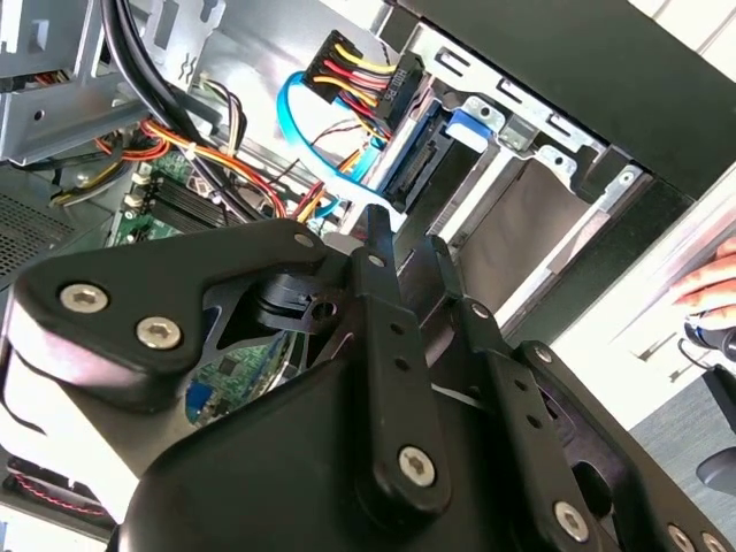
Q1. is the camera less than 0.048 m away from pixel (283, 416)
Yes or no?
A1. no

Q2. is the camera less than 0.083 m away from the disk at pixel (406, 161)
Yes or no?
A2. no

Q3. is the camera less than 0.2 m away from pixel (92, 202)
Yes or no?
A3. no

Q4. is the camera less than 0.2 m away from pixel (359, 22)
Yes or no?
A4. yes

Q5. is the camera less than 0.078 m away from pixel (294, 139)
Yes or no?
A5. no

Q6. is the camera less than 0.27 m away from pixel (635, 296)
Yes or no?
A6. no

